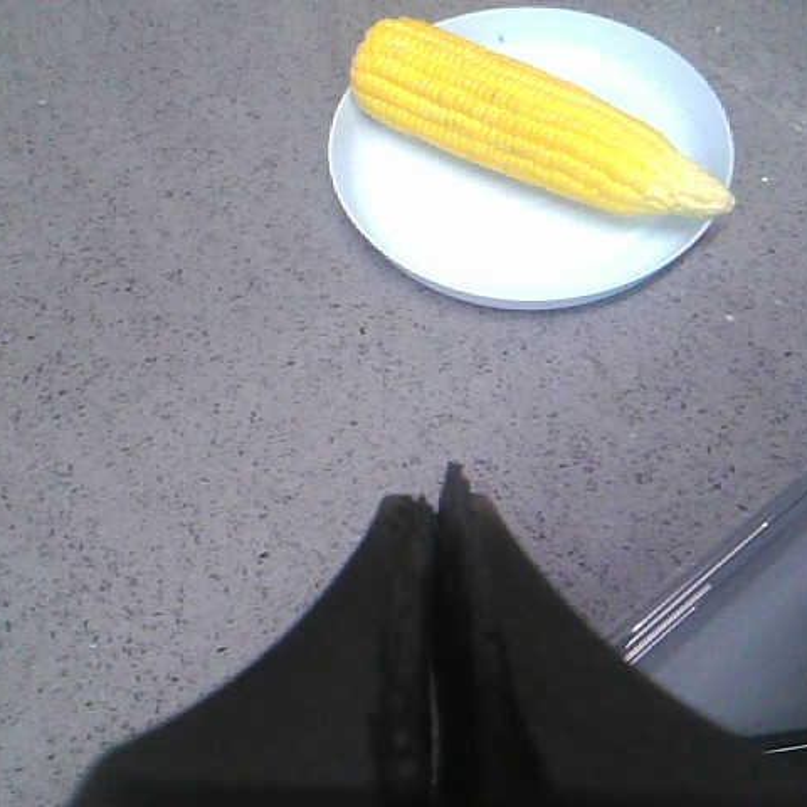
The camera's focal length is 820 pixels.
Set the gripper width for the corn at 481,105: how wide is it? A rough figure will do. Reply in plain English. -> The estimated width of the corn at 481,105 is 4 centimetres.
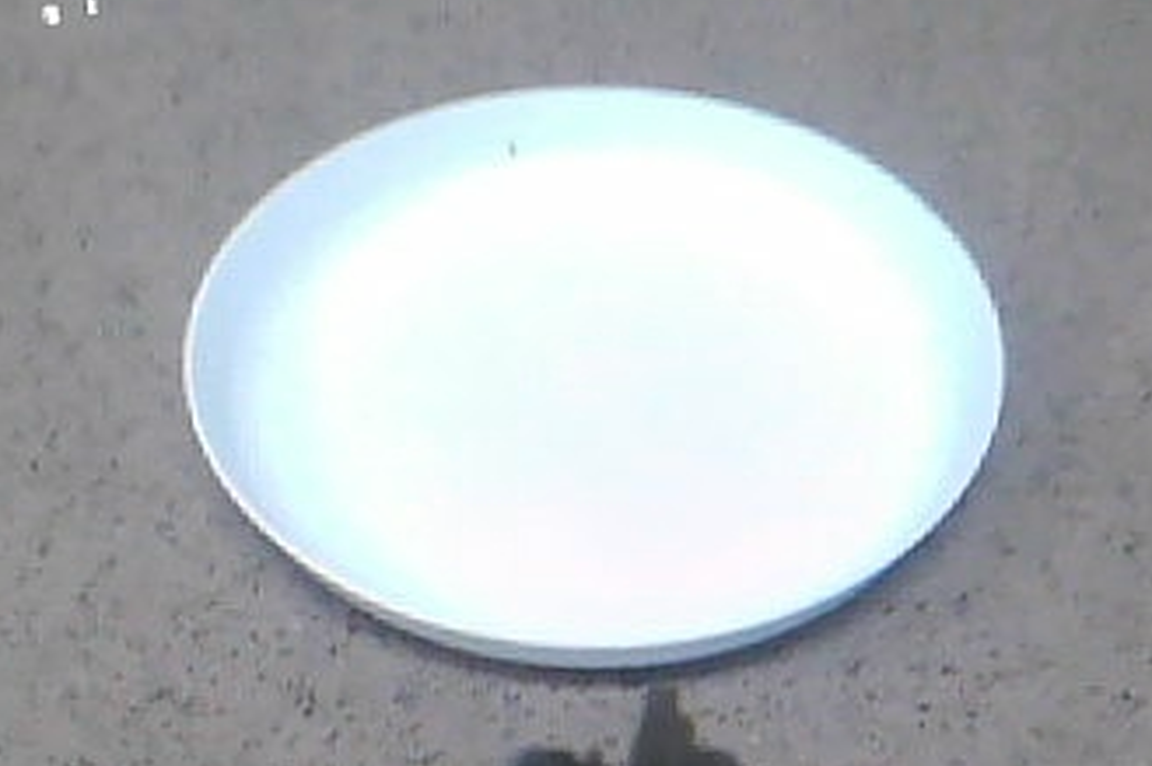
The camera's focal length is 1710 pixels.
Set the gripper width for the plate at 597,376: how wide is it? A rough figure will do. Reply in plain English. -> The estimated width of the plate at 597,376 is 18 centimetres.
